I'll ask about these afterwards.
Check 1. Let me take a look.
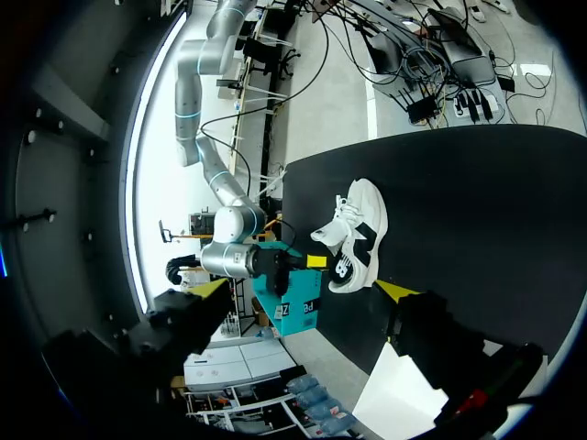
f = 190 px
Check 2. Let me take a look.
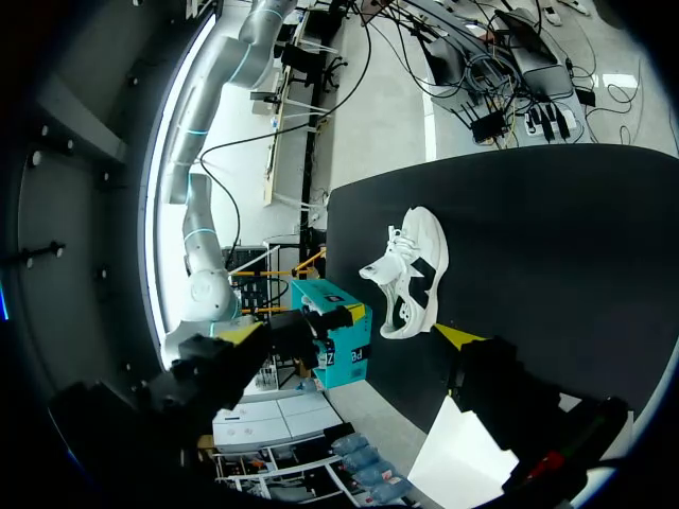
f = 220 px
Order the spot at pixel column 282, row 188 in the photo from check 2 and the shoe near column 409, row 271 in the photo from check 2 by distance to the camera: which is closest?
shoe near column 409, row 271 in the photo from check 2

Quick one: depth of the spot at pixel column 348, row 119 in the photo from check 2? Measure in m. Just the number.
2.40

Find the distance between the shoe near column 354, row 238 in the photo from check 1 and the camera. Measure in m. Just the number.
0.43

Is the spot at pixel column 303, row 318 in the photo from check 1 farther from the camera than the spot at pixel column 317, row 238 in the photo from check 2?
No.

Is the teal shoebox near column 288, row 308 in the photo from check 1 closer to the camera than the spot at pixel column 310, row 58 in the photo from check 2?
Yes.

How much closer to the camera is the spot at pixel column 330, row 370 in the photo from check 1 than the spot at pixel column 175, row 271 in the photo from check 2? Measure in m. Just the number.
0.85

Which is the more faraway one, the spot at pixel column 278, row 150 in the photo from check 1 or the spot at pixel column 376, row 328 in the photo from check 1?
spot at pixel column 278, row 150 in the photo from check 1

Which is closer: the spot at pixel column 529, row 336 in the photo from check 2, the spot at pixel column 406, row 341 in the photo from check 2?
spot at pixel column 529, row 336 in the photo from check 2

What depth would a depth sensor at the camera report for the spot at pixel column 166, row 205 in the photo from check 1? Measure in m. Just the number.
2.69

